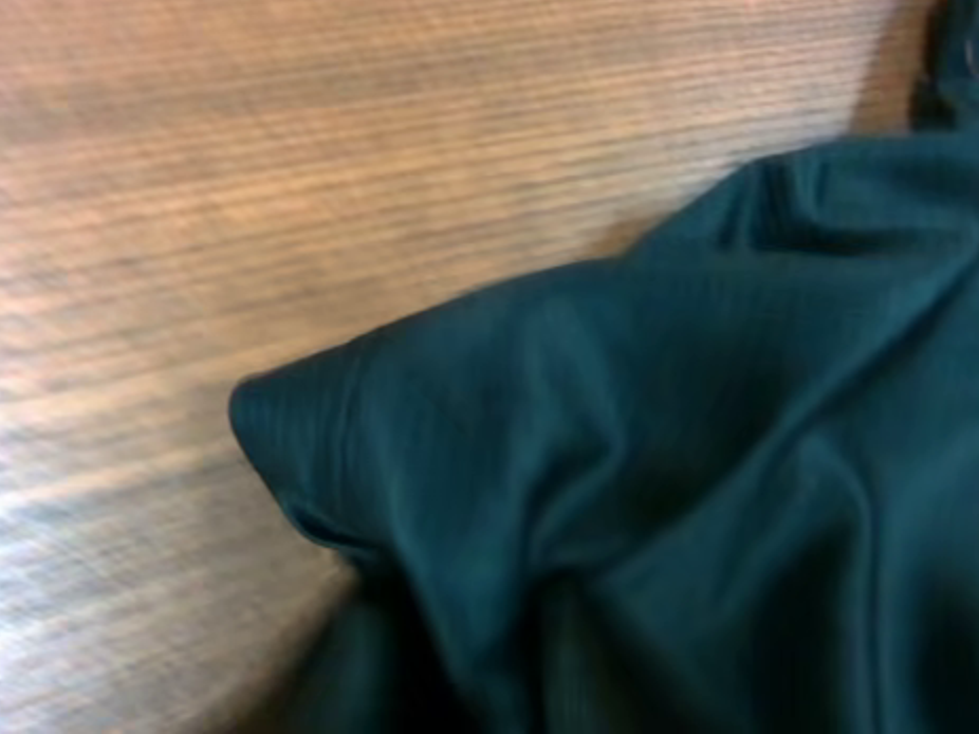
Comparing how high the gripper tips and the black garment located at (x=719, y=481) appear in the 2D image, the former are lower.
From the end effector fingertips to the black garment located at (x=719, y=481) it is 0.048 meters.
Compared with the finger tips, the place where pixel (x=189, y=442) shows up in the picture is higher.
